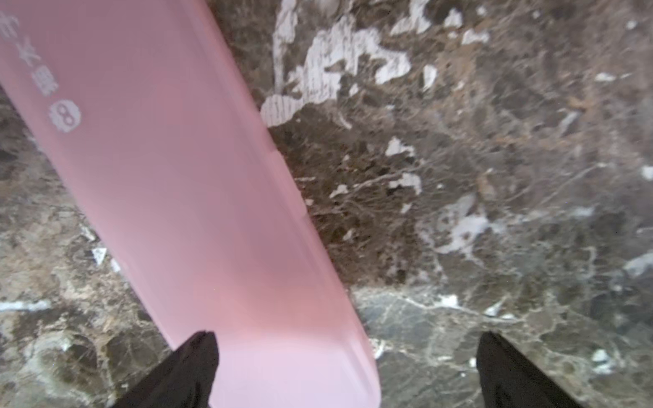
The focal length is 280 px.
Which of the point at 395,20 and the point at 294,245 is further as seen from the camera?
the point at 294,245

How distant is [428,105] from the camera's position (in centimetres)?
11.4

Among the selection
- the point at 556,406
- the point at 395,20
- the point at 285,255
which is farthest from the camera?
the point at 285,255

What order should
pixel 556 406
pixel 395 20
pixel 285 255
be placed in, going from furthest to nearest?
pixel 285 255
pixel 395 20
pixel 556 406

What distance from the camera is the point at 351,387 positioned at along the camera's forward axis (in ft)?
0.471

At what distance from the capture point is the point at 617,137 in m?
0.115

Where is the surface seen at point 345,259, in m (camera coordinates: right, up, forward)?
(0.009, -0.024, 0.133)

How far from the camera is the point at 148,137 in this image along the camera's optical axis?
12.0cm

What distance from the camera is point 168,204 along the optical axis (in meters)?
0.126

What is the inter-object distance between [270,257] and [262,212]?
19mm

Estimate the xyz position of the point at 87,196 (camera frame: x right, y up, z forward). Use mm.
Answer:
(-103, 4, 129)

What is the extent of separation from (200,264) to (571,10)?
183 mm

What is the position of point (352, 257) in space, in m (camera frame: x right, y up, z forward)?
(0.012, -0.023, 0.133)

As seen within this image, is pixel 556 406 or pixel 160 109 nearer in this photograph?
pixel 556 406

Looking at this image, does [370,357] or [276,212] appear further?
[370,357]

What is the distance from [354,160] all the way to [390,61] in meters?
0.040

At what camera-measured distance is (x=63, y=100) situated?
11.9 centimetres

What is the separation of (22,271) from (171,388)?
0.391ft

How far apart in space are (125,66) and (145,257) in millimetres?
76

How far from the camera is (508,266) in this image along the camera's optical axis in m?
0.132

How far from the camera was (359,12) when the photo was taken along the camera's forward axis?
107 millimetres

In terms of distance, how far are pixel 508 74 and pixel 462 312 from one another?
0.346ft

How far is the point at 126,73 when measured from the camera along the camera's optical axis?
0.375 ft
